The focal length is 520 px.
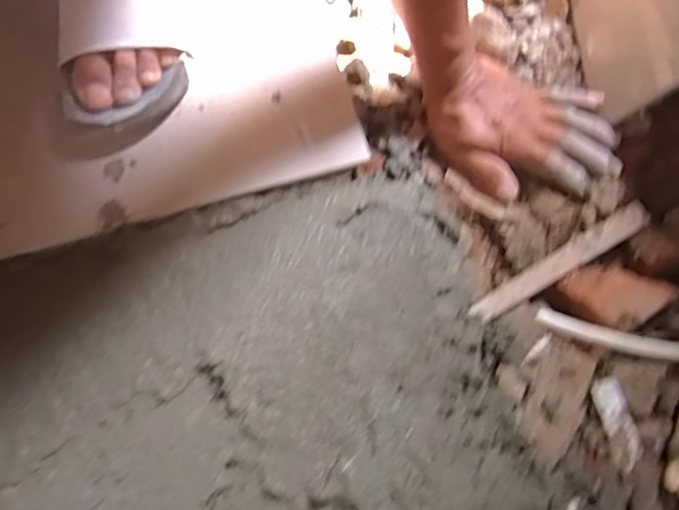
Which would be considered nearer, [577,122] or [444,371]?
[444,371]

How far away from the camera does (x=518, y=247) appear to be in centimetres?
41.0

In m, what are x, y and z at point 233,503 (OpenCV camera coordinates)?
(-0.070, 0.166, 0.348)

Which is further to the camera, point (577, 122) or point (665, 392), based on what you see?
point (577, 122)

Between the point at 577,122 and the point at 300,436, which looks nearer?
the point at 300,436

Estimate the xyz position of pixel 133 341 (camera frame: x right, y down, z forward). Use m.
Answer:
(-0.150, 0.063, 0.378)

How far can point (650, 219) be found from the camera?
0.414 metres

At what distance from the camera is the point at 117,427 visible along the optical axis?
1.178 feet

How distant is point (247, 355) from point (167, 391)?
0.059m

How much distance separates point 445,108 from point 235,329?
0.790 feet

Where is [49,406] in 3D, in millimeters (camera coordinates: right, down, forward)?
(-203, 106, 364)

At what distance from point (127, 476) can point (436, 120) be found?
35.2 centimetres

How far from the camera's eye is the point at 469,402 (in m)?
0.362

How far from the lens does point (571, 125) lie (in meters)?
0.422

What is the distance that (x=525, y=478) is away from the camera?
1.125 ft

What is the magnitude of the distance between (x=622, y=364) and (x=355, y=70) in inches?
12.49

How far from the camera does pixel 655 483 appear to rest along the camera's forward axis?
0.348 m

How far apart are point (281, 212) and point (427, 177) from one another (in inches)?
5.11

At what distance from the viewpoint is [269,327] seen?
378 mm

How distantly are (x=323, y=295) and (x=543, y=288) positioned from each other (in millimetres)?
169

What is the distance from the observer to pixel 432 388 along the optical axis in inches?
14.24
